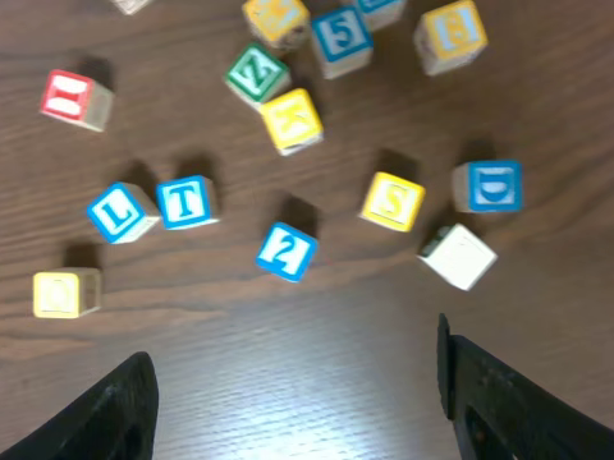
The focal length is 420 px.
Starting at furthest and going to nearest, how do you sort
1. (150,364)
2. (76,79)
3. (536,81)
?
(536,81), (76,79), (150,364)

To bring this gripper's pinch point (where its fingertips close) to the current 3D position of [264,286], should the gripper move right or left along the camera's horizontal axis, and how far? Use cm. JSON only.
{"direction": "left", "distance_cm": 2.6}

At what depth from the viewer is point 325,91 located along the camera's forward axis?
0.290 meters

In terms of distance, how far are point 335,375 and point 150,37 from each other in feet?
0.902

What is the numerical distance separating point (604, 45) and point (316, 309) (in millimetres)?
265

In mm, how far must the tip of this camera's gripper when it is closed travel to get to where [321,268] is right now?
197

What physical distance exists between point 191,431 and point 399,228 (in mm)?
207

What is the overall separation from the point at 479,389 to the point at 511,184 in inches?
8.29

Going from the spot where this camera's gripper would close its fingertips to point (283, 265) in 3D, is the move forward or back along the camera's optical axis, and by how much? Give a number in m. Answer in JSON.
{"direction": "forward", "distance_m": 0.166}

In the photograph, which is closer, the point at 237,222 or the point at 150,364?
the point at 150,364

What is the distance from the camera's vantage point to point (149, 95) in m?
0.292

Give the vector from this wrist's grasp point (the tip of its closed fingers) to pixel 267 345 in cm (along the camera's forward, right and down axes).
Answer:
(19.9, -2.3, 4.8)

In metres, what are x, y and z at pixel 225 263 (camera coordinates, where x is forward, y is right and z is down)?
(0.293, -0.058, 0.024)

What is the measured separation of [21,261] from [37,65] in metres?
0.145

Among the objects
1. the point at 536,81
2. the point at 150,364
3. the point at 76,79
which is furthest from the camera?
the point at 536,81

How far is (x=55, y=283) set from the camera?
0.868 feet

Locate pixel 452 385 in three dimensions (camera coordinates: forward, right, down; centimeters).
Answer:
(8.7, 3.0, 3.2)

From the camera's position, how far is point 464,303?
0.290 metres

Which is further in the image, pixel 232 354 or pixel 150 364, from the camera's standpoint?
pixel 232 354

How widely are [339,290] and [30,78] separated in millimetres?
275

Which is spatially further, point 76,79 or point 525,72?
point 525,72

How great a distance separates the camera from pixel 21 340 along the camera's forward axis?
29.7cm

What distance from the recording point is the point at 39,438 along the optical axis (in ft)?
0.193

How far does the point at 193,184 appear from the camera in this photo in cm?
26.2

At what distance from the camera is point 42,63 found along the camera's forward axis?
11.56 inches

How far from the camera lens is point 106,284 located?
0.968 ft

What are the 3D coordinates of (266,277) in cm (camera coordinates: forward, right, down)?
(29.2, -2.9, 3.4)
